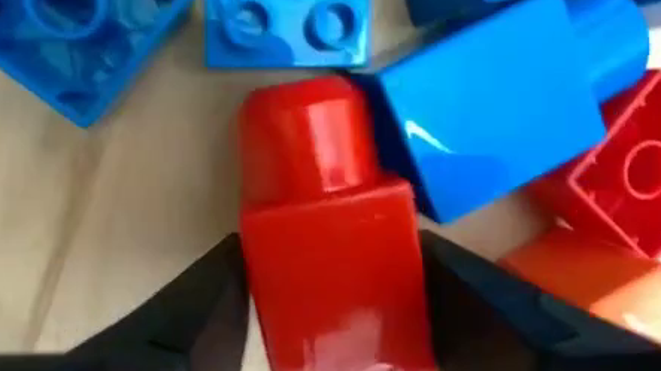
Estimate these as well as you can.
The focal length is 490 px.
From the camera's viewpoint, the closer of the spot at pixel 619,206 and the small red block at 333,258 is the small red block at 333,258.
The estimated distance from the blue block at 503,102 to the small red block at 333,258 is 4.4 cm.
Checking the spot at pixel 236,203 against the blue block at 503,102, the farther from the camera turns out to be the spot at pixel 236,203.
